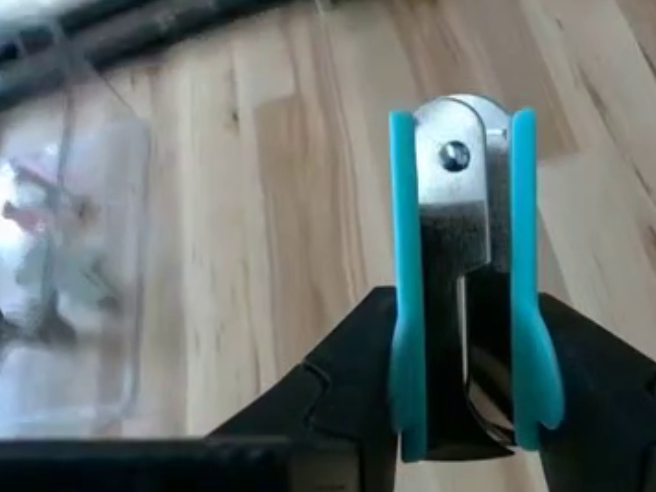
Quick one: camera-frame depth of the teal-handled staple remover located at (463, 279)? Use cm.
I'd estimate 9.2 cm.

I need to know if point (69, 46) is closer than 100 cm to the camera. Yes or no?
yes

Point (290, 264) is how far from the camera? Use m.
I'd say 0.370 m.

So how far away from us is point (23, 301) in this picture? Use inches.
Maybe 15.2 in.

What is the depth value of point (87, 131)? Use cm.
Looks like 48.6 cm.

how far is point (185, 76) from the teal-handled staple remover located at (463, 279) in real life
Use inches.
Approximately 16.8 in.

